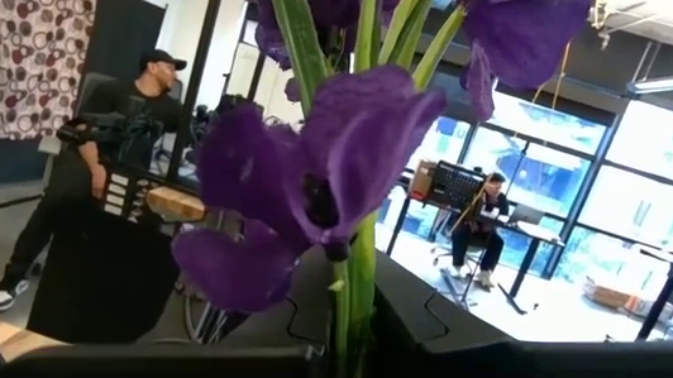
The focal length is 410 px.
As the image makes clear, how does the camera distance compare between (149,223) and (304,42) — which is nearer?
(304,42)

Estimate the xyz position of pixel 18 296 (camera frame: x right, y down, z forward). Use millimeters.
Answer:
(-1592, 538, 1931)

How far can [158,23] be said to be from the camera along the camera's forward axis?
3506mm

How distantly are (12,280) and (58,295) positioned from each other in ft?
1.967

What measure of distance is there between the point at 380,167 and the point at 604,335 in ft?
14.657

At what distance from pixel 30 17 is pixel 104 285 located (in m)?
2.263

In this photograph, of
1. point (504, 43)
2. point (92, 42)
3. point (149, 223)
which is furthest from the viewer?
point (92, 42)

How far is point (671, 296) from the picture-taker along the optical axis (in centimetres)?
339.3

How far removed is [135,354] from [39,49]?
3.612 meters

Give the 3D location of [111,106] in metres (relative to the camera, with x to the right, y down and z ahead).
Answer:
(-0.897, -0.329, 1.574)

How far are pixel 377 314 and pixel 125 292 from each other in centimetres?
169.4

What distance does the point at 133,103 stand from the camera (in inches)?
62.84

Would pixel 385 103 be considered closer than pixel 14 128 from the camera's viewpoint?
Yes

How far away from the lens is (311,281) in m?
0.079

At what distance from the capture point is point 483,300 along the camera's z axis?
12.110 feet

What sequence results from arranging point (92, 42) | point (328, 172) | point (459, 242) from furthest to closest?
point (459, 242), point (92, 42), point (328, 172)

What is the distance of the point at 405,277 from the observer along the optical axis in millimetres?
82

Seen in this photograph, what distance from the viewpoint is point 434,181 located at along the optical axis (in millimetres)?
3678

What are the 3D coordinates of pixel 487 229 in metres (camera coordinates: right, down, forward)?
(1.353, 0.363, 3.780)

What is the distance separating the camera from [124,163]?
5.096 ft

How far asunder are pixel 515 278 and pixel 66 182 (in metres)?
3.853

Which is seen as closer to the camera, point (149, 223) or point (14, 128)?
point (149, 223)

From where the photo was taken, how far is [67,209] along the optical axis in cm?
150.0
